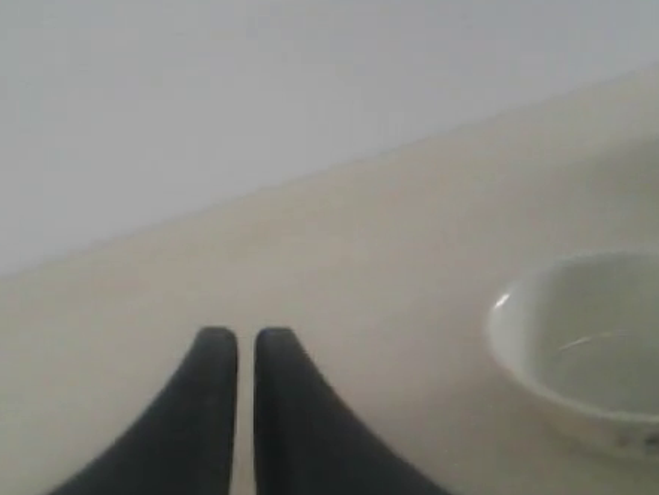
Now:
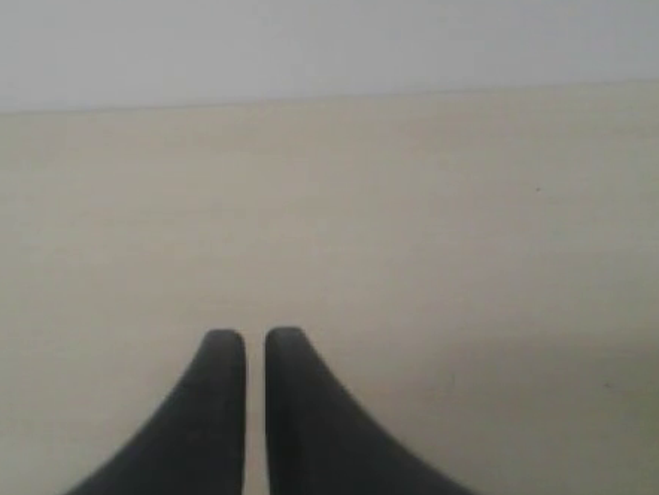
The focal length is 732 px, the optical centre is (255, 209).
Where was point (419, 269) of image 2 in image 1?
hidden
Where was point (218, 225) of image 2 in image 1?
[90, 389]
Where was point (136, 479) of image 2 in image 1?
on the gripper
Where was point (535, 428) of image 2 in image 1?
hidden
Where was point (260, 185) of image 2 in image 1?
[122, 333]
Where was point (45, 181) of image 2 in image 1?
out of view
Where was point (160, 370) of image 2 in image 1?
out of view
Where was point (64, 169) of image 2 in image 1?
out of view
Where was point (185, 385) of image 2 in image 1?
on the gripper
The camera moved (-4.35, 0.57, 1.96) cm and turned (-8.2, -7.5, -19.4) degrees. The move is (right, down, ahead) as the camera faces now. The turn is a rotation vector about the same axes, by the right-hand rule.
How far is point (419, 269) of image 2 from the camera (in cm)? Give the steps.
Match in image 1: hidden, so can't triangulate
Estimated depth ≈ 44.9 cm
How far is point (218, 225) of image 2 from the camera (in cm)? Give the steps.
Match in image 1: (90, 389)
Lens distortion: small
Without the rotation = (90, 389) rotated by (8.2, 7.5, 19.4) degrees = (158, 234)
Shift in x = 158 - 218 = -60 px
Pixels from centre = 158 - 255 = -97 px
Depth = (focal length × move right - pixels from centre × move ahead) / shift = (732 × (-4.35) - (-97) × 1.96) / (-60) = (-3184.2 - (-190.12)) / (-60) = -2994.08 / (-60) = 49.9 cm
